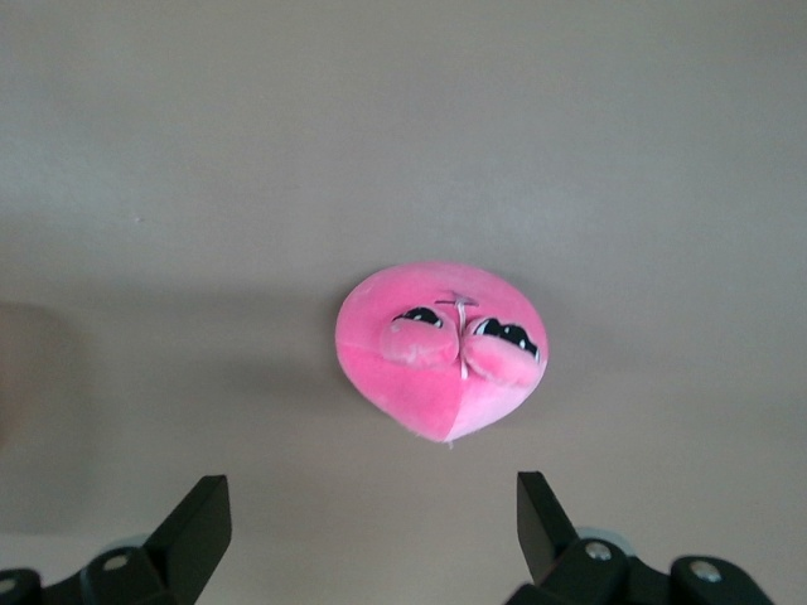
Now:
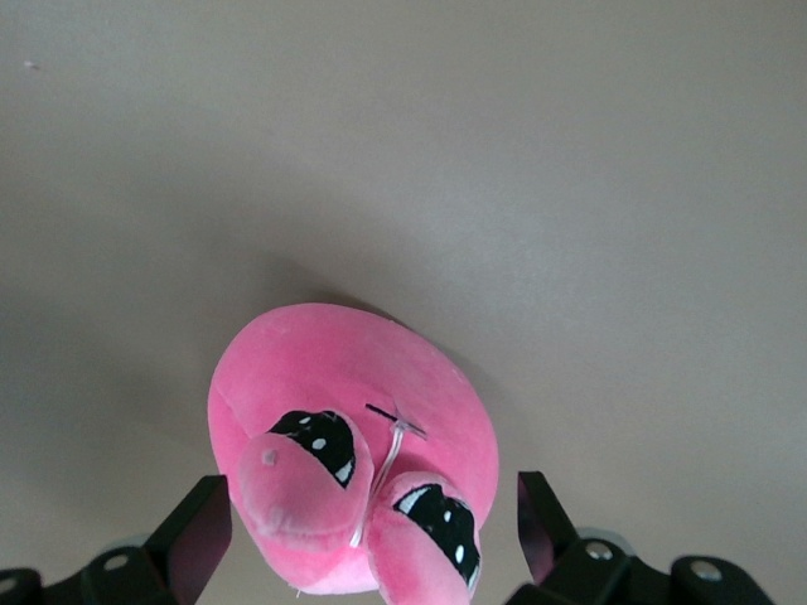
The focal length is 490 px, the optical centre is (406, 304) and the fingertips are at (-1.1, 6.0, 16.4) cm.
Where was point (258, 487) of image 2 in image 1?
[396, 342]
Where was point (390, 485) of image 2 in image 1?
[467, 328]
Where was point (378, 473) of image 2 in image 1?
[459, 327]
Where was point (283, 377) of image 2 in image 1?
[380, 311]
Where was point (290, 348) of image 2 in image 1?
[376, 296]
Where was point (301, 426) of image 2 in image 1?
[404, 315]
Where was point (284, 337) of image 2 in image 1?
[370, 293]
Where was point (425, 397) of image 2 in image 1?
[468, 287]
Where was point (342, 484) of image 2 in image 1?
[439, 330]
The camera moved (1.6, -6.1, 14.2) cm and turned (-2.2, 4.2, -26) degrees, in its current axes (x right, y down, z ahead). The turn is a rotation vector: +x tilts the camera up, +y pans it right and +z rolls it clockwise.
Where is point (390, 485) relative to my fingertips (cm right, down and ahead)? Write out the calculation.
In image 1: (467, 328)
Lens distortion: small
Corrected for the turn = (467, 328) rotated by (2.2, -4.2, 26) degrees = (420, 326)
Parallax in y = 326 − 485 = -159 px
Pixels from centre = 326 − 304 = 22 px
Depth = (focal length × move down − pixels from centre × move ahead) ÷ parallax = (490 × (-6.1) − 22 × 14.2) ÷ (-159) = (-2989 − 312.4) ÷ (-159) = -3301.4 ÷ (-159) = 20.8 cm
Right of the camera = (x − centre x) × depth ÷ focal length = (390 − 406) × 20.8 ÷ 490 = -0.7 cm
Down from the camera = (y − centre y) × depth ÷ focal length = (485 − 304) × 20.8 ÷ 490 = 7.7 cm
From the fingertips = (right, down, depth) − fingertips = (-0.7, 7.7, 20.8) − (-1.1, 6.0, 16.4) = (0.4, 1.7, 4.4) cm
Is that point where the fingertips would close? no
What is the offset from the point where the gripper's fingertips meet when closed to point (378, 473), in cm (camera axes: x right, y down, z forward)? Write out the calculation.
In image 1: (459, 327)
Lens distortion: small
Corrected for the turn = (459, 327) rotated by (2.2, -4.2, 26) degrees = (413, 322)
Parallax in y = 322 − 473 = -151 px
Pixels from centre = 322 − 304 = 18 px
Depth = (focal length × move down − pixels from centre × move ahead) ÷ parallax = (490 × (-6.1) − 18 × 14.2) ÷ (-151) = (-2989 − 255.6) ÷ (-151) = -3244.6 ÷ (-151) = 21.5 cm
Right of the camera = (x − centre x) × depth ÷ focal length = (378 − 406) × 21.5 ÷ 490 = -1.2 cm
Down from the camera = (y − centre y) × depth ÷ focal length = (473 − 304) × 21.5 ÷ 490 = 7.4 cm
From the fingertips = (right, down, depth) − fingertips = (-1.2, 7.4, 21.5) − (-1.1, 6.0, 16.4) = (-0.1, 1.4, 5.1) cm
Is that point where the fingertips would close? no
